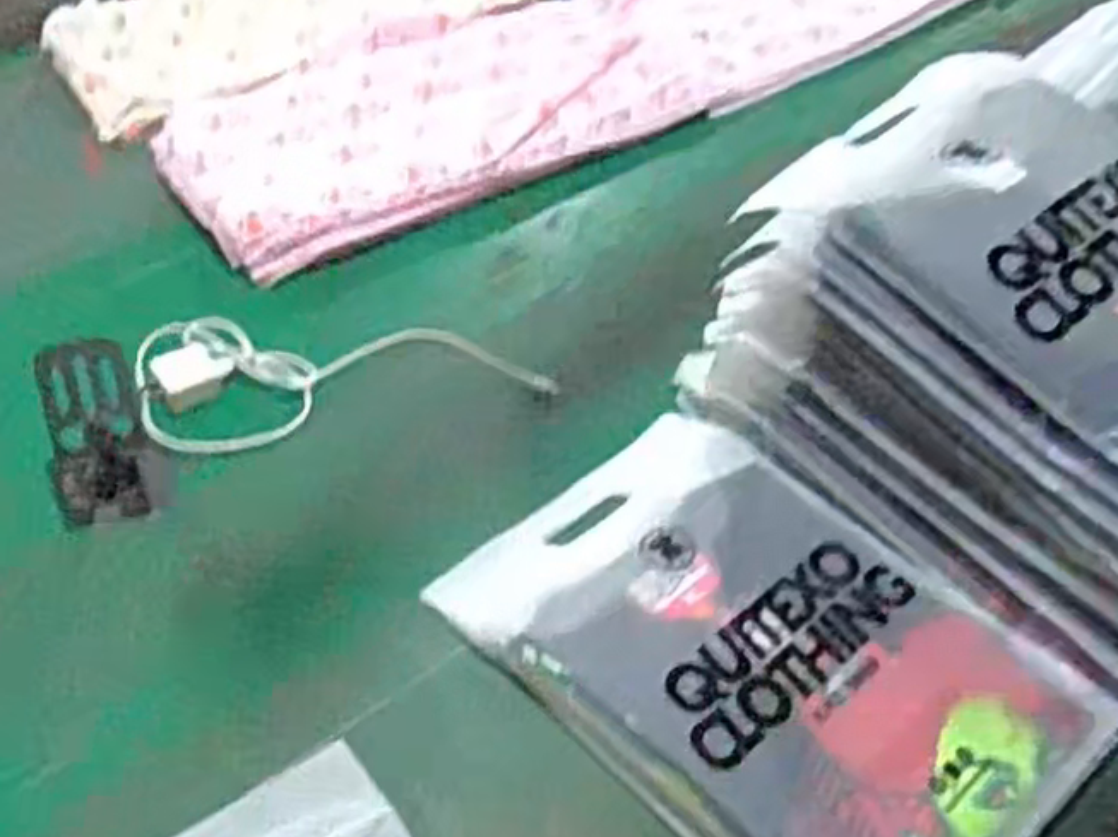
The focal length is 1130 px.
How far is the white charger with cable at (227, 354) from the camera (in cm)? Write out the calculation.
Endpoints: (148, 440), (543, 375)
Physical size: about 30.5 cm
Size in pixels = sqrt((543 - 148)^2 + (440 - 375)^2) = 400 px
Depth = focal length * physical size / size in pixels = 1130 * 30.5 / 400 = 86.2 cm
